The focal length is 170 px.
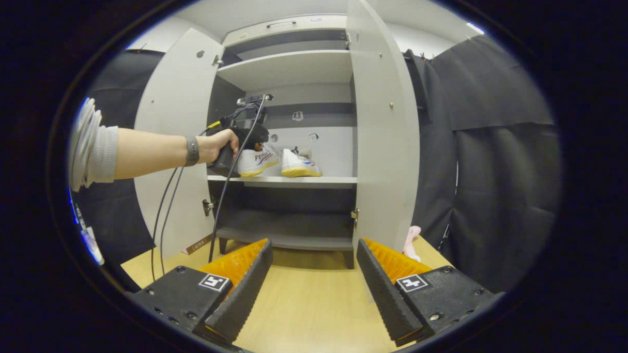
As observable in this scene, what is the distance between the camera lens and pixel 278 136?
2.212 feet

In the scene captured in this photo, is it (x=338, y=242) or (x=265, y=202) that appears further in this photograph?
(x=265, y=202)

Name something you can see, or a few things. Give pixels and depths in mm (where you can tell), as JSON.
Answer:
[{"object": "table", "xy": [306, 308]}, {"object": "shoe cabinet", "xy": [286, 71], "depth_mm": 501}]

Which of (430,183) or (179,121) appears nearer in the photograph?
(179,121)

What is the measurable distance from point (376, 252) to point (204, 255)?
0.613 metres

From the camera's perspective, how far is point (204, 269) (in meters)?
0.078

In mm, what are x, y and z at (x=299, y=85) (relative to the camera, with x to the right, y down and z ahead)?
(-66, -457, 628)

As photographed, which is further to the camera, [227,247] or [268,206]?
[268,206]

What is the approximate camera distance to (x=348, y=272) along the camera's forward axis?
1.386 ft

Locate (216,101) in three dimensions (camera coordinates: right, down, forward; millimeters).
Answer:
(-349, -310, 461)

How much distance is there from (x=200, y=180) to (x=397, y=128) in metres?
0.506

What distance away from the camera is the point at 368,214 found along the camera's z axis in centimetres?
28.0

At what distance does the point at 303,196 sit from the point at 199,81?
2.069 feet

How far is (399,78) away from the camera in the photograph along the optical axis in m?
0.129

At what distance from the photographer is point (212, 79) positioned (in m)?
0.391

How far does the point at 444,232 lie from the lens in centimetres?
78.8

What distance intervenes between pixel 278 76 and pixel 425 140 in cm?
86.3

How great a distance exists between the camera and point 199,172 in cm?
40.7
